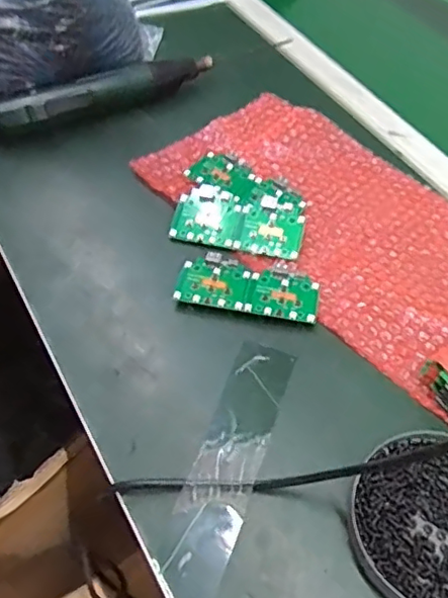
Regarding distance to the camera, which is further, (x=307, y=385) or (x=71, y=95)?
(x=71, y=95)

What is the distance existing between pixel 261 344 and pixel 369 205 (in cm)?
18.8

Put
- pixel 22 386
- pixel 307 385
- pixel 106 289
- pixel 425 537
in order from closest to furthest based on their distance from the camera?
pixel 425 537, pixel 307 385, pixel 106 289, pixel 22 386

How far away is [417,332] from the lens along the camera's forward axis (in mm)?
481

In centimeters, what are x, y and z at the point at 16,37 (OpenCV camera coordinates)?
(-19.6, -24.7, 57.2)

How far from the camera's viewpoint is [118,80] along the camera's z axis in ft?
2.102

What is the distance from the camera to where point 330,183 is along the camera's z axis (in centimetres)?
58.5

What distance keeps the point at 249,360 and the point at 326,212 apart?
175 millimetres

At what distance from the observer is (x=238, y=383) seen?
456mm

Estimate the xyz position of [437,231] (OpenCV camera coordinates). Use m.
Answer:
(0.197, -0.062, 0.546)

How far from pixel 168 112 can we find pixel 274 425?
1.254 feet

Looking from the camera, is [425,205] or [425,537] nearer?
[425,537]

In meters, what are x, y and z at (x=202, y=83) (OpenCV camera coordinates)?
(-0.023, -0.239, 0.665)

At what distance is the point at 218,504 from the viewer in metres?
0.405

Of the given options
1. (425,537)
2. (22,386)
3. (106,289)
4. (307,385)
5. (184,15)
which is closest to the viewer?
(425,537)

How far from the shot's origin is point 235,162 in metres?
0.590

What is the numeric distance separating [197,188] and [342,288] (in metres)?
0.164

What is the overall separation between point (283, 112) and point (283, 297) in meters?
0.246

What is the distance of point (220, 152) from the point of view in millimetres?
601

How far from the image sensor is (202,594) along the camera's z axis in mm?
378

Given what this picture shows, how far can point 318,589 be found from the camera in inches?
14.59

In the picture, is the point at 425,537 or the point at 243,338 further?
the point at 243,338
